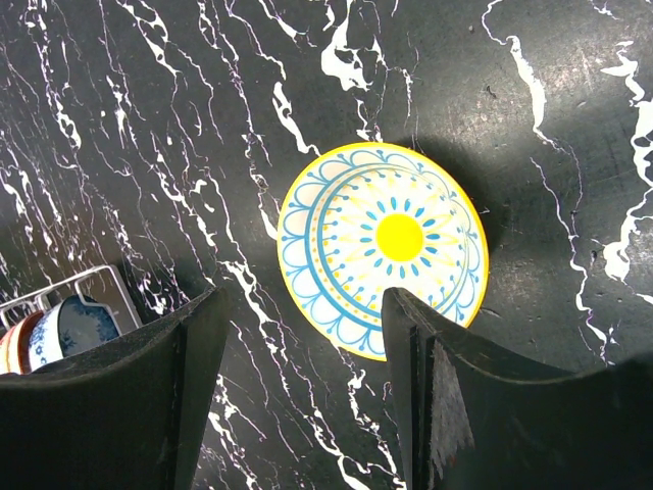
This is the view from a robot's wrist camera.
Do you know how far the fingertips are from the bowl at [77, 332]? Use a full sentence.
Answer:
The Euclidean distance from the gripper fingertips to the bowl at [77, 332] is 36.7 cm.
